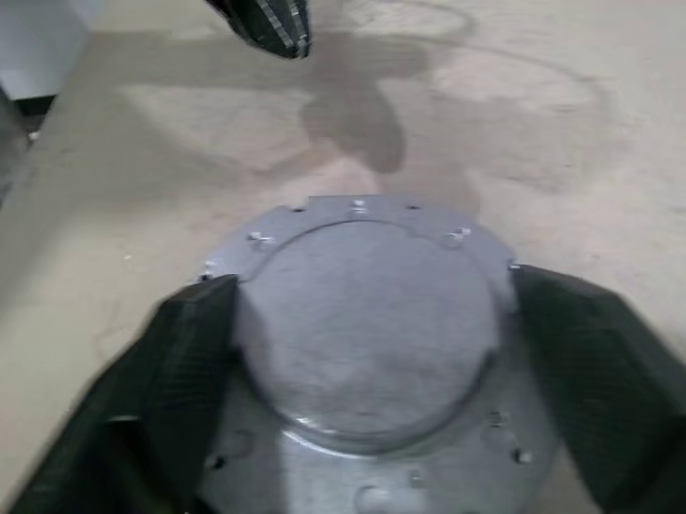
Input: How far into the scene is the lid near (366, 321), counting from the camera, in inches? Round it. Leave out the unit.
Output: 4
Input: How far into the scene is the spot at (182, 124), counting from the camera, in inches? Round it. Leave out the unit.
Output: 8
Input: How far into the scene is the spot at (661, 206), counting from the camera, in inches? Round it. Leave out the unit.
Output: 6
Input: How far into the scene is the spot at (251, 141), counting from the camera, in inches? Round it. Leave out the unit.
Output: 7
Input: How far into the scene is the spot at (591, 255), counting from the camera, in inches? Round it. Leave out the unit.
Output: 5
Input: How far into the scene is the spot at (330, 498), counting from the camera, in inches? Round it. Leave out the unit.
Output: 3
